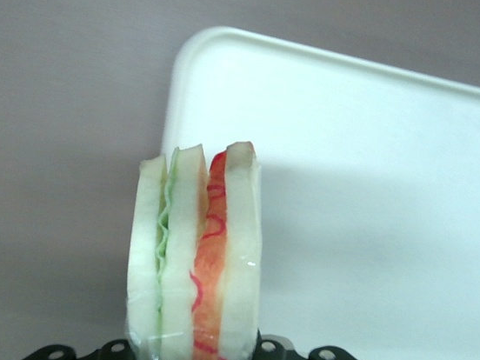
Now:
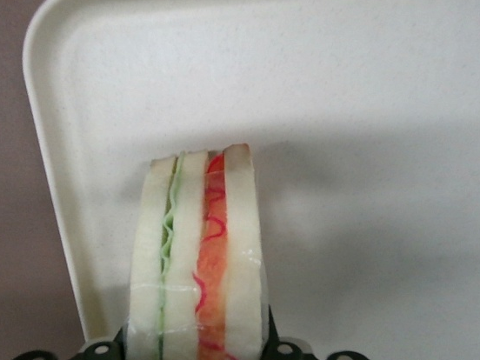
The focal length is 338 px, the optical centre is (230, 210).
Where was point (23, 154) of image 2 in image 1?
[152, 114]
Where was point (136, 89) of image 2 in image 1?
[242, 96]
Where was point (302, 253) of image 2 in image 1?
[308, 225]
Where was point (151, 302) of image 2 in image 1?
moved
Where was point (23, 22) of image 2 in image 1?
[185, 34]
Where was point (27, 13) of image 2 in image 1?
[190, 30]
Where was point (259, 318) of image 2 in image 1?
moved
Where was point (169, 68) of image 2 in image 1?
[266, 90]
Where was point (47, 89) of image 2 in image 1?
[187, 79]
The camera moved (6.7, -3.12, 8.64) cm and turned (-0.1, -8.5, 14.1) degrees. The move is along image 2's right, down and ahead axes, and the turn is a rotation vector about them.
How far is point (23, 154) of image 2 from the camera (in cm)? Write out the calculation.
Same point in image 1: (152, 114)
Lens distortion: small
Corrected for the turn = (152, 114) rotated by (0.1, 8.5, -14.1) degrees = (183, 131)
Shift in x = 183 − 23 = 160 px
Pixels from centre = 183 − 230 = -47 px
Depth = (focal length × move right − pixels from centre × move ahead) ÷ shift = (338 × 6.7 − (-47) × 8.64) ÷ 160 = (2264.6 − (-406.08)) ÷ 160 = 2670.68 ÷ 160 = 16.7 cm
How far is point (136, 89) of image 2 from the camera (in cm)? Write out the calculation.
Same point in image 1: (242, 96)
Lens distortion: small
Corrected for the turn = (242, 96) rotated by (0.1, 8.5, -14.1) degrees = (264, 89)
Shift in x = 264 − 136 = 128 px
Pixels from centre = 264 − 230 = 34 px
Depth = (focal length × move right − pixels from centre × move ahead) ÷ shift = (338 × 6.7 − 34 × 8.64) ÷ 128 = (2264.6 − 293.76) ÷ 128 = 1970.84 ÷ 128 = 15.4 cm
